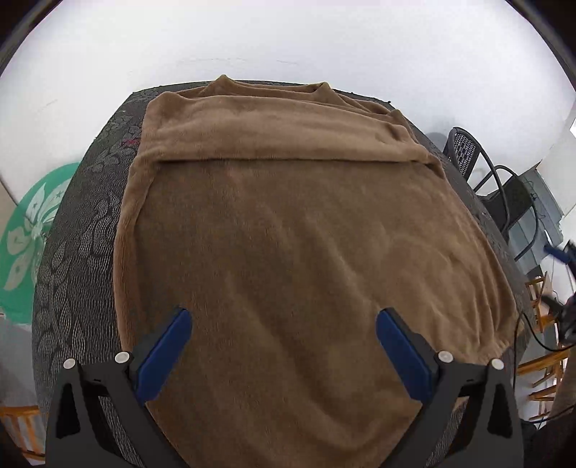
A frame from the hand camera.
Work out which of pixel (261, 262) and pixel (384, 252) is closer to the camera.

pixel (261, 262)

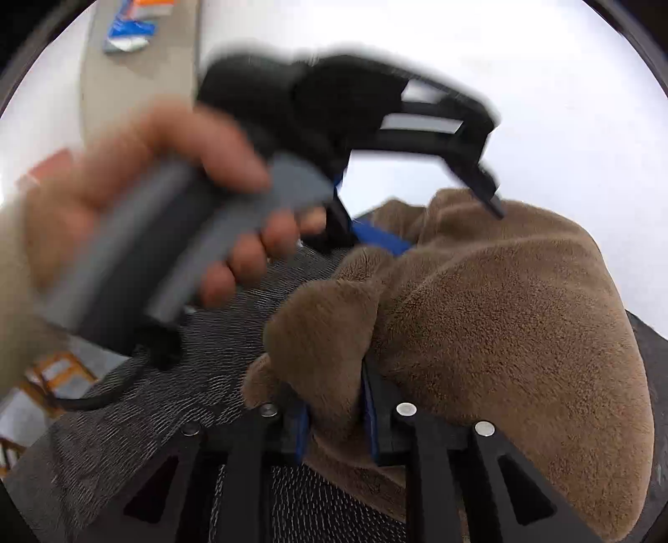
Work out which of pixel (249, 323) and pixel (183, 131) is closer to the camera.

pixel (183, 131)

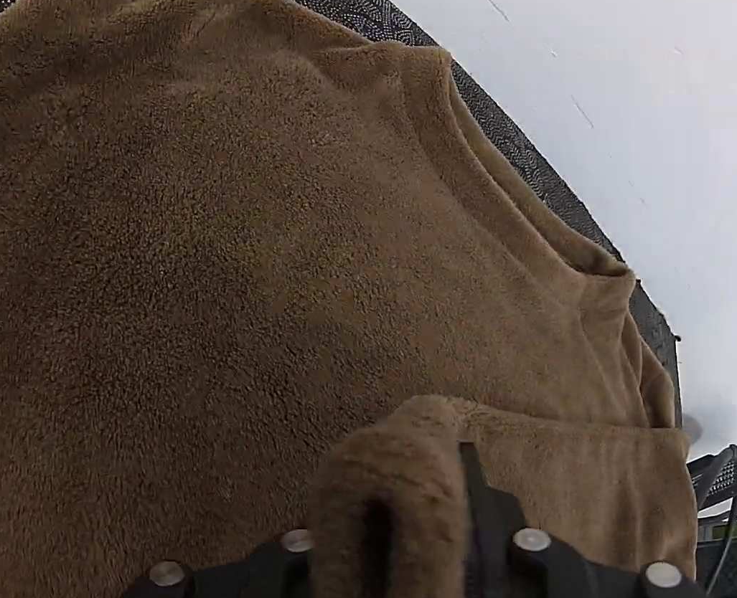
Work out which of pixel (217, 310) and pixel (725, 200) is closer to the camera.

pixel (217, 310)

